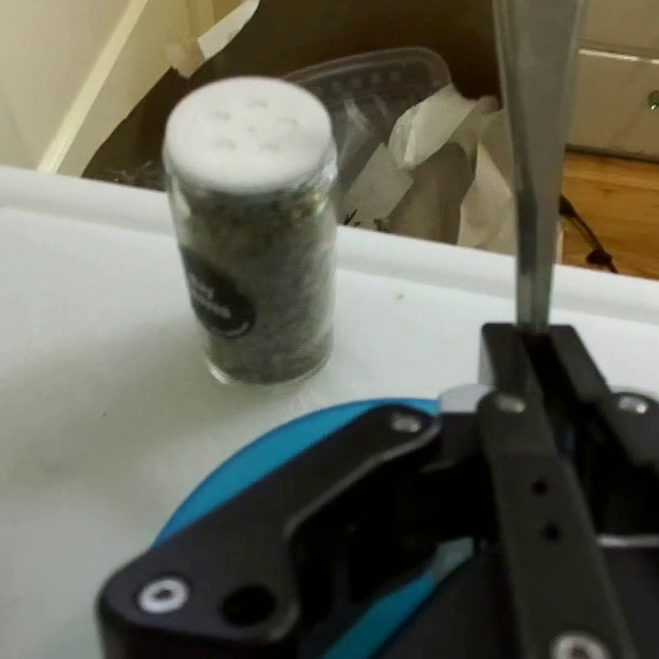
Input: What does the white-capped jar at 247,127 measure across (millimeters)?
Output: 40mm
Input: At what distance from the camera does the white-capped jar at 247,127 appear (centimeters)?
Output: 17.6cm
